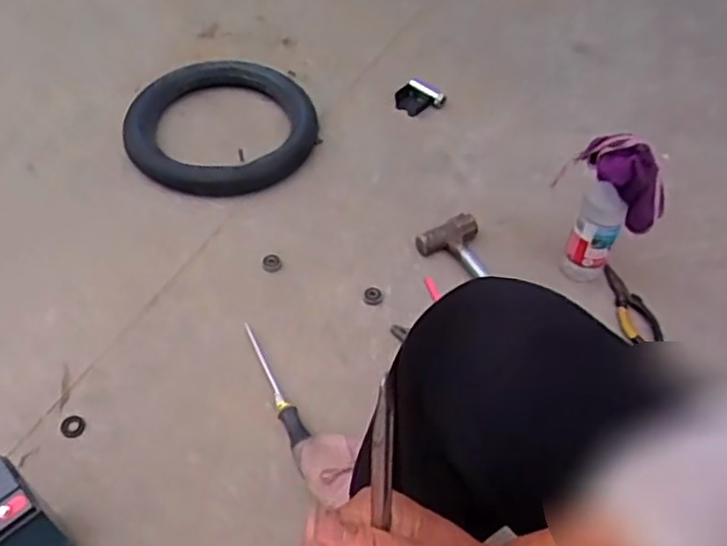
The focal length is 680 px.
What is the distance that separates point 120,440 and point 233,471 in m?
0.15

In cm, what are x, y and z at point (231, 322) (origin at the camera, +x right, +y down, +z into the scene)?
(-18.4, 7.0, 95.5)

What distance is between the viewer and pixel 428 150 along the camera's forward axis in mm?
1207

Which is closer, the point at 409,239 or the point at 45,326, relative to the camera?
the point at 45,326

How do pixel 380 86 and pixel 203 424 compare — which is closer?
pixel 203 424

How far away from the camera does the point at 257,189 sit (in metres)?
1.13

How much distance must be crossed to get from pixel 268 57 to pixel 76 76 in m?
0.45

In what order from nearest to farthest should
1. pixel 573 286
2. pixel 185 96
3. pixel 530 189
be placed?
pixel 573 286, pixel 530 189, pixel 185 96

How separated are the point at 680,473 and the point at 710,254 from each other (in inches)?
32.05

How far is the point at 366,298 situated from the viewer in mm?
1001

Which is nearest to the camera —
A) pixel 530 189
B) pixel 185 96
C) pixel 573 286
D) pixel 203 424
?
pixel 203 424

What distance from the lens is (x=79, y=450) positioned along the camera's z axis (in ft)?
2.78

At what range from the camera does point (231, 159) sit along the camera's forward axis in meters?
1.22

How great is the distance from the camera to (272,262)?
1.03m

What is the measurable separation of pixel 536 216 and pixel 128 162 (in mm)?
682

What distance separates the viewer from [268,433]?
0.87 metres

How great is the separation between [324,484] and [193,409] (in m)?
0.23

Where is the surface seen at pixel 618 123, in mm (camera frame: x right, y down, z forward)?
(501, -293, 1339)

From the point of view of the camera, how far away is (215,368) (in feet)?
3.00

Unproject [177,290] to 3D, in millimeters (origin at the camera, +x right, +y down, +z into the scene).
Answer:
(-264, 24, 968)

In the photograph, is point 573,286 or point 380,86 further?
point 380,86

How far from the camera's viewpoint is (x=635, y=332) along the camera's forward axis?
972 millimetres

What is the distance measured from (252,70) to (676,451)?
1.05 m
